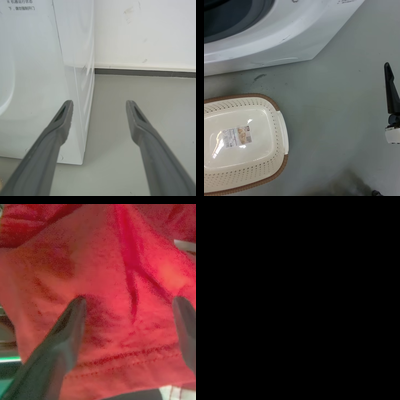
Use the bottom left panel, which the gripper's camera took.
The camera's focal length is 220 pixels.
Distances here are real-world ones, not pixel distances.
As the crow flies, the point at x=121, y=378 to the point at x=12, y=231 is 11.1 centimetres.
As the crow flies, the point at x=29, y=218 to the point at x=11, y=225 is 1.2 centimetres.
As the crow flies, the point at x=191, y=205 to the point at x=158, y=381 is 18.2 centimetres.
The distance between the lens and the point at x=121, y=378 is 12.5 centimetres.
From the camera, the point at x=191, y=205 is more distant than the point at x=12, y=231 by 6.8 centimetres.
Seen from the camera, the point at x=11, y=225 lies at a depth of 14.6 centimetres.
